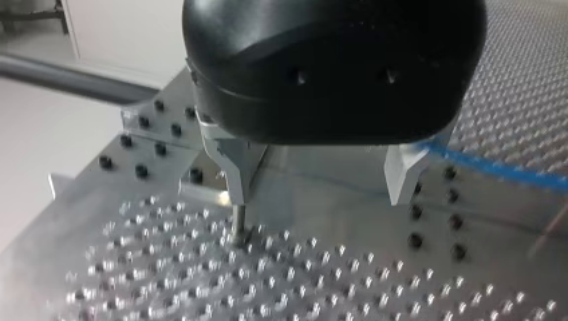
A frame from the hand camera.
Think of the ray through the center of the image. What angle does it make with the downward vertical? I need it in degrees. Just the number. 51
